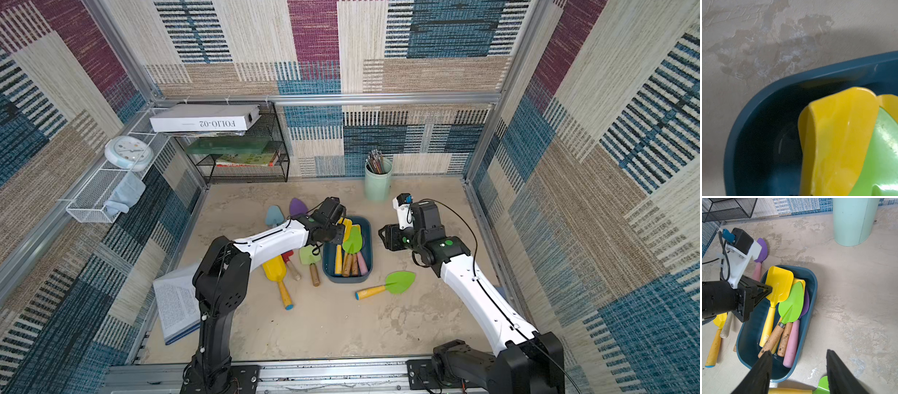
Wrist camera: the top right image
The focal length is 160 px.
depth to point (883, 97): 11.3 cm.
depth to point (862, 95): 10.5 cm.
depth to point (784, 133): 14.8 cm.
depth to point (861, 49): 17.3 cm.
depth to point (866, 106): 10.4 cm.
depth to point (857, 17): 18.1 cm.
